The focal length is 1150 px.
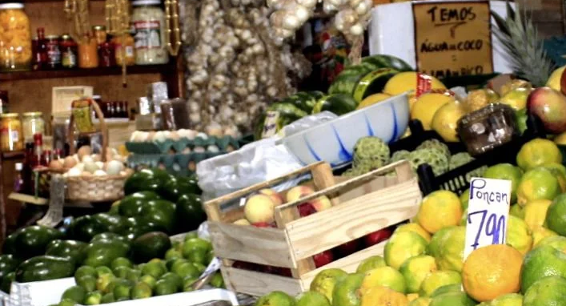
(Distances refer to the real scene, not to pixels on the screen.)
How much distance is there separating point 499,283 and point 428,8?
3750 mm

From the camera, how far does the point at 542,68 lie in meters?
3.74

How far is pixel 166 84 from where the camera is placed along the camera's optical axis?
7.41 metres

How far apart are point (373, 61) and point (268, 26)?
2.94 metres

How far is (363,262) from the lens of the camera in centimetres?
280

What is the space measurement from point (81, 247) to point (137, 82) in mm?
3636

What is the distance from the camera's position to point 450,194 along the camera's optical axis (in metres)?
2.84

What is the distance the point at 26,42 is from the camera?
720cm

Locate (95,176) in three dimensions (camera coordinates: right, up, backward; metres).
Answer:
(-0.84, -0.11, -5.13)

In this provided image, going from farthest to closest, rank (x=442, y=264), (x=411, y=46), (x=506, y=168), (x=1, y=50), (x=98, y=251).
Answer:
(x=1, y=50) → (x=411, y=46) → (x=98, y=251) → (x=506, y=168) → (x=442, y=264)

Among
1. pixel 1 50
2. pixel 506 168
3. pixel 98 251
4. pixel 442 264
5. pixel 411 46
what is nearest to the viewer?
pixel 442 264

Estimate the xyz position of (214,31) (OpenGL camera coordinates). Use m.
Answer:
(-0.43, 0.76, -7.20)

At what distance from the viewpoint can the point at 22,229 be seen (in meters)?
4.60

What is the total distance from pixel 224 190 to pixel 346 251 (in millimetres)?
798

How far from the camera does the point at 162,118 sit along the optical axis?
637 cm

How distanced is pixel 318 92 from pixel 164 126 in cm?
201

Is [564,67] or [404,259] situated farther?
[564,67]

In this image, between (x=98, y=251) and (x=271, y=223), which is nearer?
(x=271, y=223)

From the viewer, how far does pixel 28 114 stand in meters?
7.13

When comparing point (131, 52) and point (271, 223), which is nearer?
point (271, 223)

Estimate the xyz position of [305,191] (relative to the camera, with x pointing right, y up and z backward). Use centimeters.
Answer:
(6, -11, -319)

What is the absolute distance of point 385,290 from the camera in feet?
7.82

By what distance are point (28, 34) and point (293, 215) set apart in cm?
477
